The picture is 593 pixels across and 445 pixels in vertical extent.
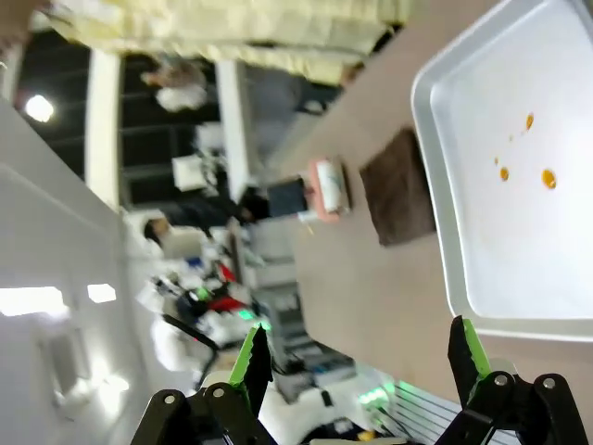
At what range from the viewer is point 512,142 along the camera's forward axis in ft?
1.034

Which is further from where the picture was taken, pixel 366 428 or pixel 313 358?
pixel 313 358

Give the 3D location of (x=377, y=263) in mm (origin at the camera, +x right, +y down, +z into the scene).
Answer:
(166, 60, 638)

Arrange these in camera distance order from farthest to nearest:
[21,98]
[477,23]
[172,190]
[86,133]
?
[172,190], [86,133], [21,98], [477,23]

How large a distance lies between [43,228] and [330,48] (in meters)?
3.040

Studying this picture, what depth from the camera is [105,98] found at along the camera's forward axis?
503.9 cm

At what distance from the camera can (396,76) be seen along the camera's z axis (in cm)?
49.8

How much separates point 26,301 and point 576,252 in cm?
292.9

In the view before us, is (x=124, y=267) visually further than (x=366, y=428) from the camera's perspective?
Yes

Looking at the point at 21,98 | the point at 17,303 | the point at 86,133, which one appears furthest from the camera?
the point at 86,133

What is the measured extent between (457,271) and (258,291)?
2.201 meters

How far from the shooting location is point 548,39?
0.230 m

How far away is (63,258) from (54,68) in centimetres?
396.6

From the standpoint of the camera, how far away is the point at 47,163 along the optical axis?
270.8 centimetres

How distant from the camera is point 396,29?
0.496 m

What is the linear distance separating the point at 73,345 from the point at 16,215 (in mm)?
1415

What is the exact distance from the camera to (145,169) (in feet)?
18.939

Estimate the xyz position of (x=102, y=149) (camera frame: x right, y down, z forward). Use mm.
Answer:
(-3281, -1434, 5125)

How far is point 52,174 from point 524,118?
3.729 m

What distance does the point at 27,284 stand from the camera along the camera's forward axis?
205.4 cm

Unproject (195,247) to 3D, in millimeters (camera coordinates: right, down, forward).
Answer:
(-1700, 258, 5847)

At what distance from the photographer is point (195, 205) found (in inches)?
95.36
